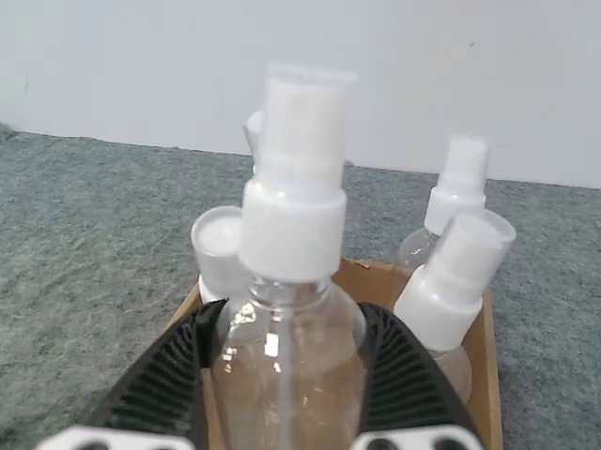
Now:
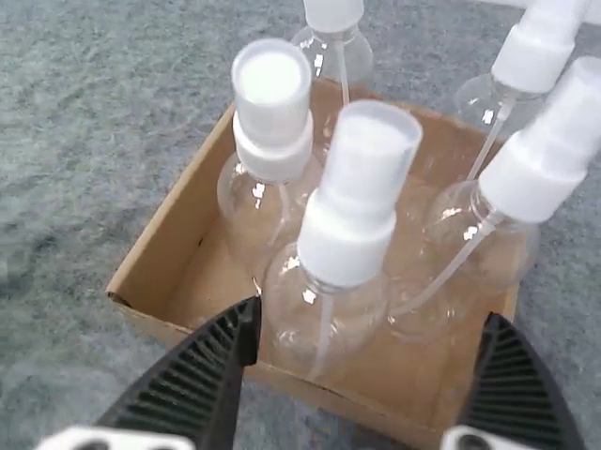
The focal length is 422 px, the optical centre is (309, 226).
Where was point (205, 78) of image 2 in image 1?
[182, 255]
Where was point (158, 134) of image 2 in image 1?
[134, 311]
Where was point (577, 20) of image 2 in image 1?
[480, 178]
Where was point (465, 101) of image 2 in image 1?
[409, 252]
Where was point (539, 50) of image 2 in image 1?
[456, 204]
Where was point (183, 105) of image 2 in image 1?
[161, 281]
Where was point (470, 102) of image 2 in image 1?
[414, 253]
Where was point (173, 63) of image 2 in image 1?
[153, 245]
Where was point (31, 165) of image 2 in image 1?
[5, 353]
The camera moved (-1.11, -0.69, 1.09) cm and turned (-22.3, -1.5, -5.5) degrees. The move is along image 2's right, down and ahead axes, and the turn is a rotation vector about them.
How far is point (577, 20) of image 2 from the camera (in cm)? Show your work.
In image 1: (480, 178)
Lens distortion: small
With the camera's turn undone = (480, 178) rotated by (22.3, 1.5, 5.5) degrees = (529, 14)
Parallax in x = 529 − 577 = -48 px
Pixels from centre = 529 − 309 = 220 px
Depth = (focal length × move right − pixels from centre × move ahead) ÷ parallax = (422 × (-1.11) − 220 × 1.09) ÷ (-48) = (-468.42 − 239.8) ÷ (-48) = -708.22 ÷ (-48) = 14.8 cm
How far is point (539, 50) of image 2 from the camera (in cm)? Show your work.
In image 1: (456, 204)
Lens distortion: small
With the camera's turn undone = (456, 204) rotated by (22.3, 1.5, 5.5) degrees = (494, 43)
Parallax in x = 494 − 539 = -45 px
Pixels from centre = 494 − 309 = 185 px
Depth = (focal length × move right − pixels from centre × move ahead) ÷ parallax = (422 × (-1.11) − 185 × 1.09) ÷ (-45) = (-468.42 − 201.65) ÷ (-45) = -670.07 ÷ (-45) = 14.9 cm
